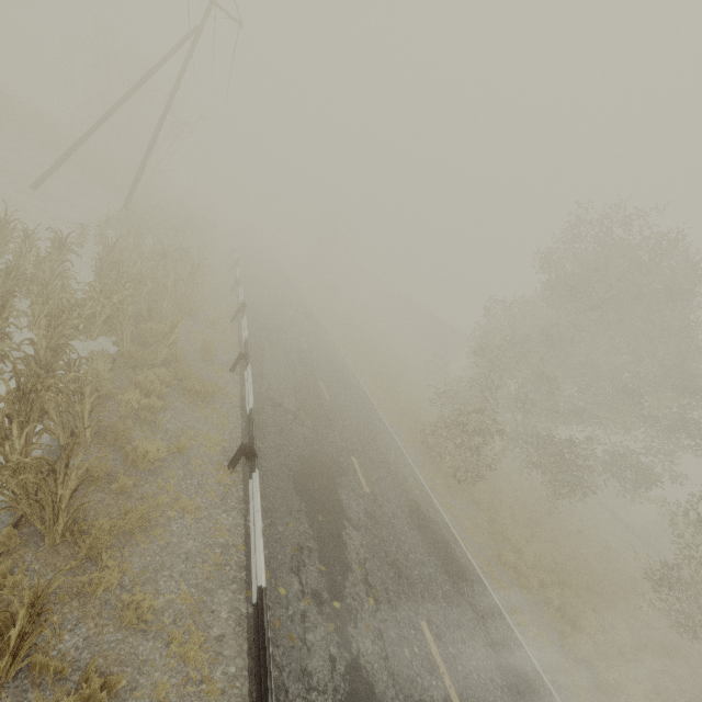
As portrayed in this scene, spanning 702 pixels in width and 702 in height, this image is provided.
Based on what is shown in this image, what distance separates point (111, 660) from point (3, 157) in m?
26.6

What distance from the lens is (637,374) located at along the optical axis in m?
16.7

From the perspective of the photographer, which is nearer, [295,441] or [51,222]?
[295,441]

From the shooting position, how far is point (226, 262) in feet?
89.2

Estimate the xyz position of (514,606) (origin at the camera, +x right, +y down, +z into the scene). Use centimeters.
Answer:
(483, 752, 1034)

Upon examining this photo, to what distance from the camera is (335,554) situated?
7.66m

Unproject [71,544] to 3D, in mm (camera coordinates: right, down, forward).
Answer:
(-4147, 2876, 5215)

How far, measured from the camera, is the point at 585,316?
18.1m

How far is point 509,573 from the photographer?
11.8 meters

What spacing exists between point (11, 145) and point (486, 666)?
113 feet

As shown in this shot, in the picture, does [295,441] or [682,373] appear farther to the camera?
[682,373]

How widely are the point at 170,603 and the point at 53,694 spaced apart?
1.52m

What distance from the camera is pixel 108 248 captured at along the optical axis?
500 inches

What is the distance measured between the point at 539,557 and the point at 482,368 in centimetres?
851

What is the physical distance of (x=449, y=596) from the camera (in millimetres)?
8609

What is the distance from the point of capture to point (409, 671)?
6.26 m

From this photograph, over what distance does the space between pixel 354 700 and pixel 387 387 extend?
1833 centimetres

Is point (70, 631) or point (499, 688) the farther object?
point (499, 688)

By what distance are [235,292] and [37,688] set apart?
19487mm

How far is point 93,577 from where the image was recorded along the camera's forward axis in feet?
15.3

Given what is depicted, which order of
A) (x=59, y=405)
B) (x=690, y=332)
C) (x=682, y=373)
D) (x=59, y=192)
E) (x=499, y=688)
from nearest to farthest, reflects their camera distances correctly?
1. (x=59, y=405)
2. (x=499, y=688)
3. (x=682, y=373)
4. (x=690, y=332)
5. (x=59, y=192)

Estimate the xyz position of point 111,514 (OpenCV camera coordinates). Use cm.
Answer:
(-370, 253, 542)

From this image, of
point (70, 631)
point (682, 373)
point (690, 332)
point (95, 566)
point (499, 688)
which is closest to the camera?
point (70, 631)
